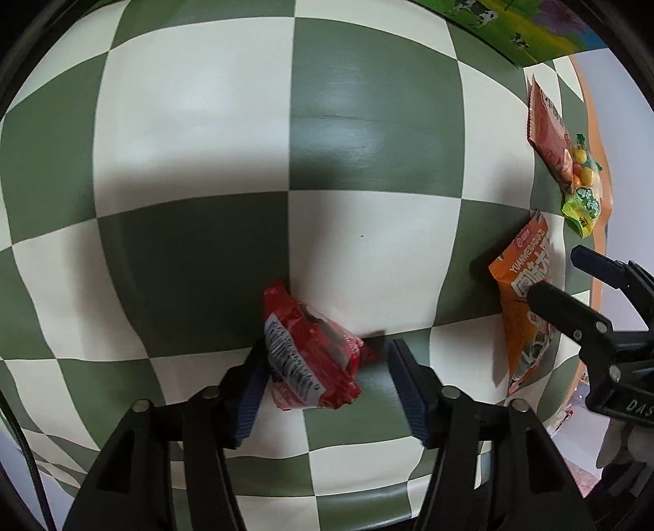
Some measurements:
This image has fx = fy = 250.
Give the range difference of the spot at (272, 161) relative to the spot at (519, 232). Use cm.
-3.1 cm
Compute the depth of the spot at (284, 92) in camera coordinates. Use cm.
6.8 cm
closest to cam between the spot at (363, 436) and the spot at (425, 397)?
The spot at (425, 397)
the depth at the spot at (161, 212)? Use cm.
7.4 cm
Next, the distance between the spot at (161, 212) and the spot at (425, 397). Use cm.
10.9 cm
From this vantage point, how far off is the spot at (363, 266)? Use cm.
9.7 cm
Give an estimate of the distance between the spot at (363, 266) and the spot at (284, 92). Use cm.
7.3 cm
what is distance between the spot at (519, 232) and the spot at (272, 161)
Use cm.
12.9 cm
